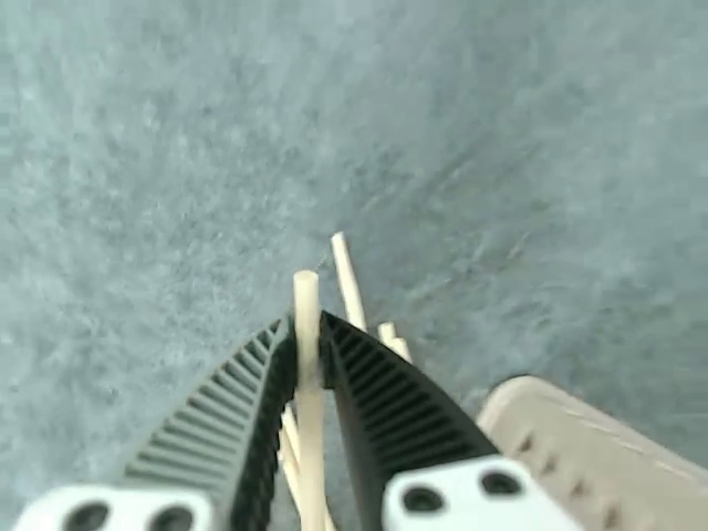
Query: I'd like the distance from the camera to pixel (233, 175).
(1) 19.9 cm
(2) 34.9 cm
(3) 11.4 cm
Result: 1
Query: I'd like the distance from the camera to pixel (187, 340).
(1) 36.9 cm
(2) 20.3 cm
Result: 2
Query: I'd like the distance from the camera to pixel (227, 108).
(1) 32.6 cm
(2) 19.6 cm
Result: 2
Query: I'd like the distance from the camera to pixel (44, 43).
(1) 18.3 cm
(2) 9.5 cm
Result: 1
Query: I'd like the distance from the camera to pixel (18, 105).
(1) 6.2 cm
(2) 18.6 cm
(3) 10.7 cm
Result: 2
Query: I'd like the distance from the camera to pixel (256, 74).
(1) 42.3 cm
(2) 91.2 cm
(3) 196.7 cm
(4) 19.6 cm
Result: 4
